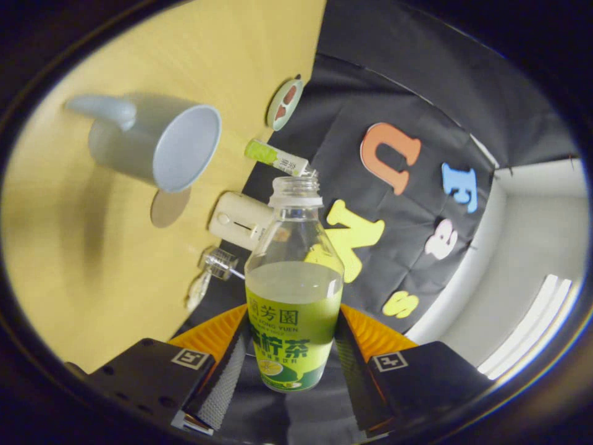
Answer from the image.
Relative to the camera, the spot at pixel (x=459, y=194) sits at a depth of 82 centimetres.
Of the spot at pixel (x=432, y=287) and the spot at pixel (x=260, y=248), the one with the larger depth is the spot at pixel (x=432, y=287).
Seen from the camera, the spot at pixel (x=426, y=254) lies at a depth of 87 centimetres.
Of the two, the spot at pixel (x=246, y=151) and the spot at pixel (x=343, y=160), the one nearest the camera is the spot at pixel (x=246, y=151).
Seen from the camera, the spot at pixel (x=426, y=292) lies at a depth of 93 centimetres.
